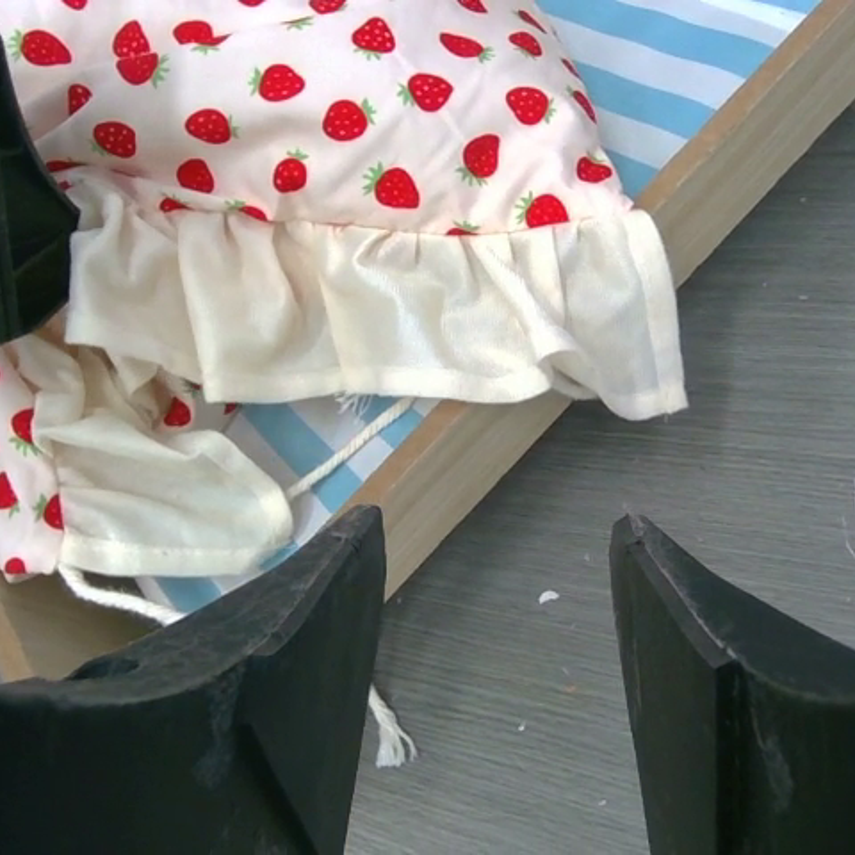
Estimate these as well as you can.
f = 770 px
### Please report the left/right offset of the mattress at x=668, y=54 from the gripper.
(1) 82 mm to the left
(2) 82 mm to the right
(2) 82 mm to the right

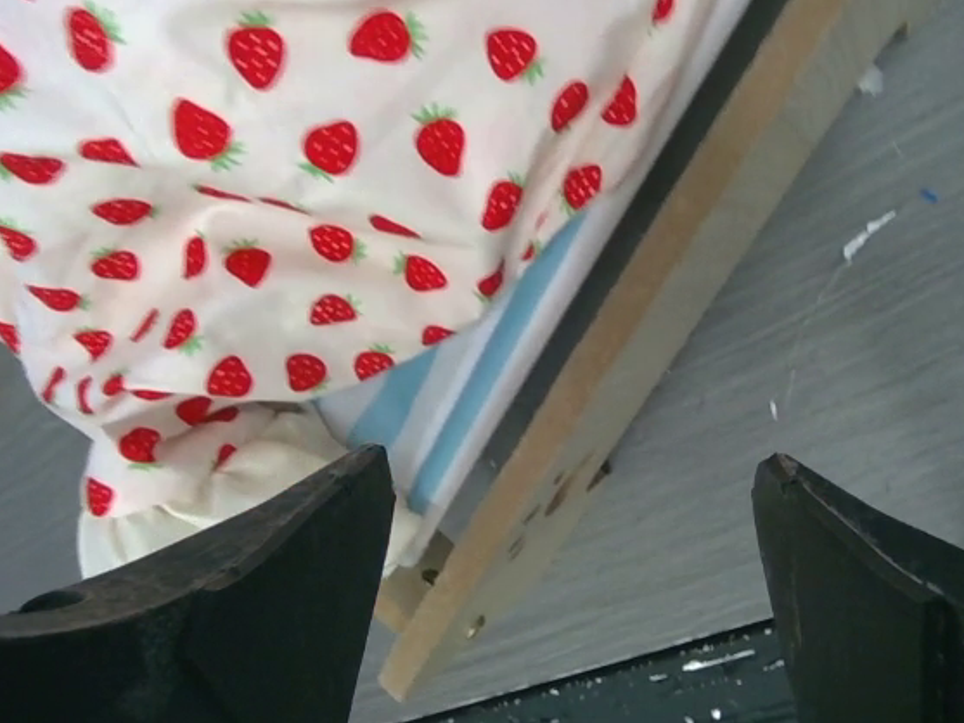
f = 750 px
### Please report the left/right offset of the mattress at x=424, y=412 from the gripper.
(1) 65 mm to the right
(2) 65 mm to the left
(2) 65 mm to the left

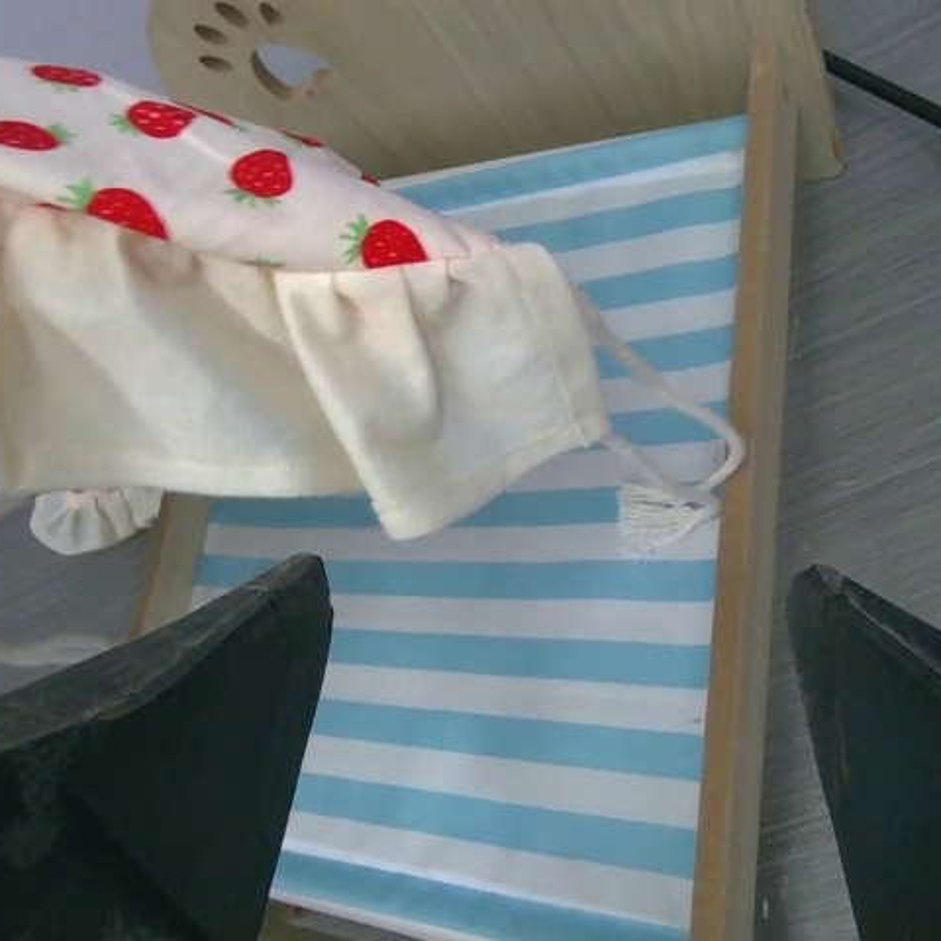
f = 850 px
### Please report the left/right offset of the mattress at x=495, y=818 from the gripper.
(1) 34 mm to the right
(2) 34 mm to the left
(2) 34 mm to the left

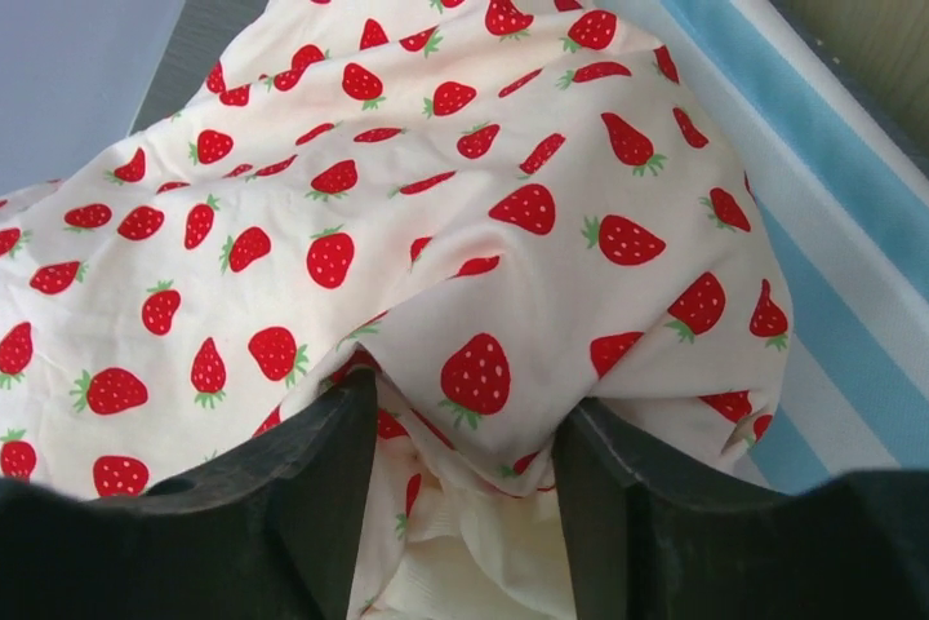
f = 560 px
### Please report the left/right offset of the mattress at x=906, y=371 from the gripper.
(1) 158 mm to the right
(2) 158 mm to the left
(1) 158 mm to the right

